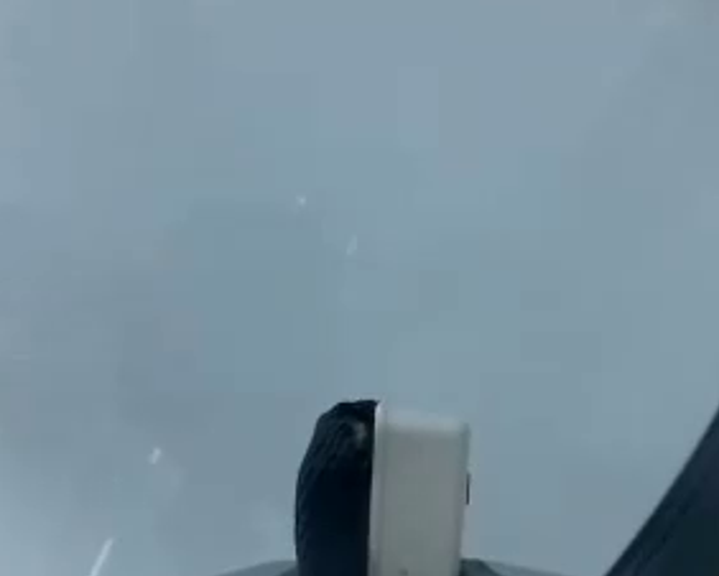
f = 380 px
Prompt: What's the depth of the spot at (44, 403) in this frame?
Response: About 22.6 centimetres

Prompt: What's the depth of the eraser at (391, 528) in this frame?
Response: About 7.5 centimetres

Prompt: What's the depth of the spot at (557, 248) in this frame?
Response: About 17.3 centimetres

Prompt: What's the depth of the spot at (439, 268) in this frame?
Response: About 18.3 centimetres

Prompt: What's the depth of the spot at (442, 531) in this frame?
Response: About 7.5 centimetres

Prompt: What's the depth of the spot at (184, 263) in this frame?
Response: About 21.0 centimetres

